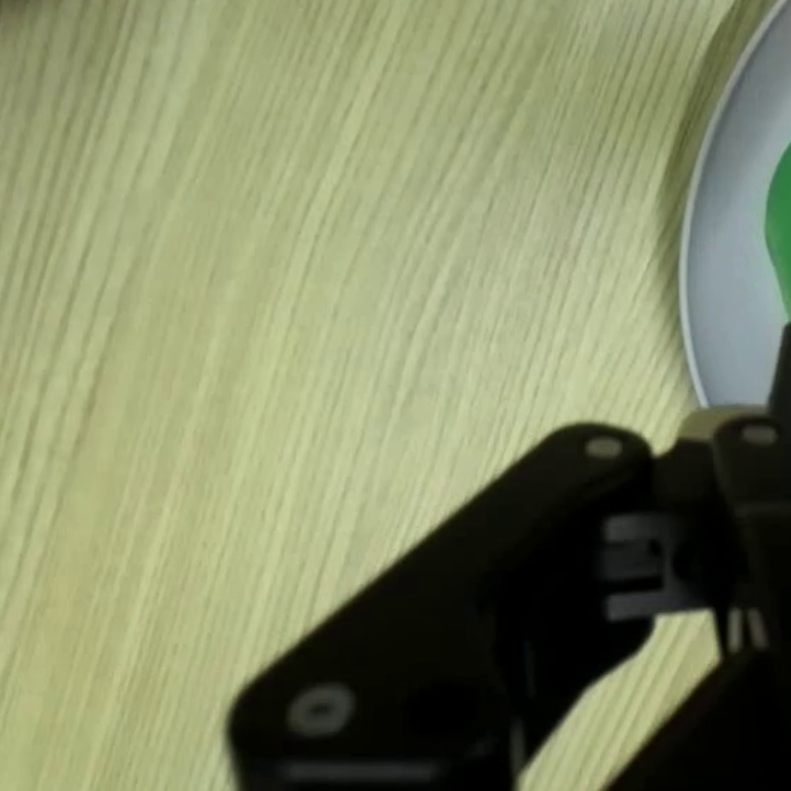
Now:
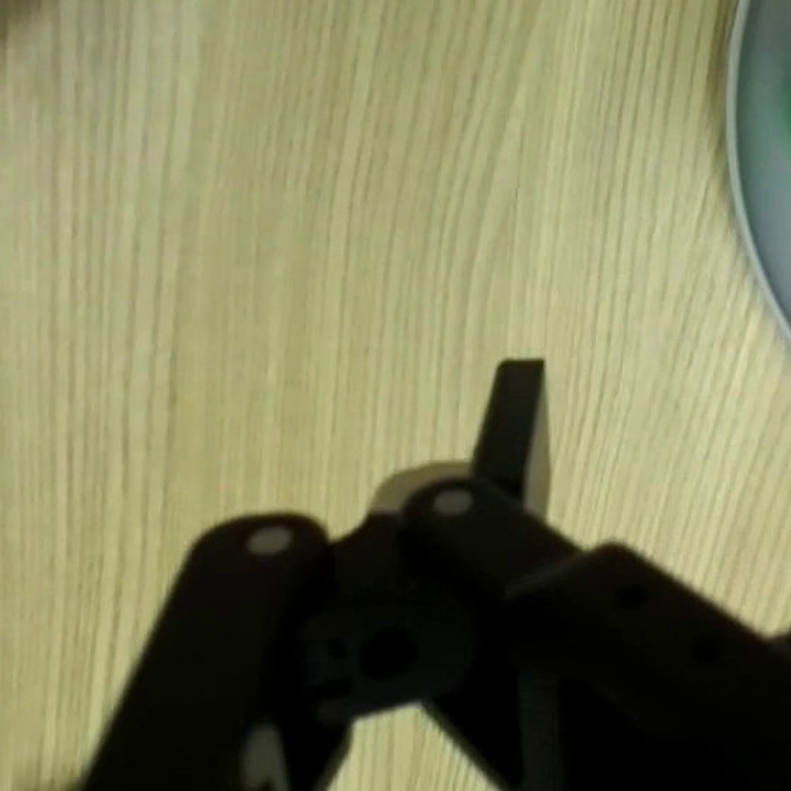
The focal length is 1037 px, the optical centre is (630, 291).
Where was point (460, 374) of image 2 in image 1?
[390, 411]
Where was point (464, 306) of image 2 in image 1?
[409, 347]
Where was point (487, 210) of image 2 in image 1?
[448, 260]
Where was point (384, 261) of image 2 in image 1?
[339, 295]
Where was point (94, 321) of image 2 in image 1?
[22, 319]
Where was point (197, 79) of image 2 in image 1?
[188, 97]
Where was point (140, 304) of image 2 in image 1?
[77, 308]
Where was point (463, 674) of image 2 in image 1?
on the gripper
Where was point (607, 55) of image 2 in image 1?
[583, 137]
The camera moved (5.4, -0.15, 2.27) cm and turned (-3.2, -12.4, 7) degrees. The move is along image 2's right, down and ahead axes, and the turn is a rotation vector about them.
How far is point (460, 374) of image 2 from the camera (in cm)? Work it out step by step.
Same point in image 1: (390, 411)
Lens distortion: small
With the camera's turn undone = (390, 411) rotated by (3.2, 12.4, -7) degrees = (631, 364)
Shift in x = 631 - 460 = 171 px
Pixels from centre = 631 - 630 = 1 px
Depth = (focal length * move right - pixels from centre * move ahead) / shift = (1037 * 5.4 - 1 * 2.27) / 171 = (5599.8 - 2.27) / 171 = 5597.53 / 171 = 32.7 cm
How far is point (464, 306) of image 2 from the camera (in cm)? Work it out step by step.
Same point in image 1: (409, 347)
Lens distortion: small
With the camera's turn undone = (409, 347) rotated by (3.2, 12.4, -7) degrees = (641, 301)
Shift in x = 641 - 464 = 177 px
Pixels from centre = 641 - 630 = 11 px
Depth = (focal length * move right - pixels from centre * move ahead) / shift = (1037 * 5.4 - 11 * 2.27) / 177 = (5599.8 - 24.97) / 177 = 5574.83 / 177 = 31.5 cm
